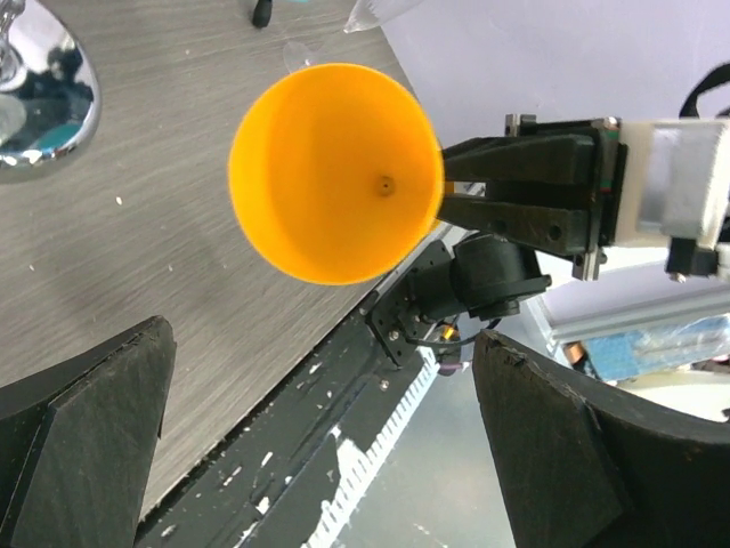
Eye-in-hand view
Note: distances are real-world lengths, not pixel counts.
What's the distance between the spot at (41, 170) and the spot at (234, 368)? 0.197 m
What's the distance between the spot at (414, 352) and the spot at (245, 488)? 0.254 m
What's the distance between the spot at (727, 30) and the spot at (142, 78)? 0.647 m
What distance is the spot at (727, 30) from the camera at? 0.594 m
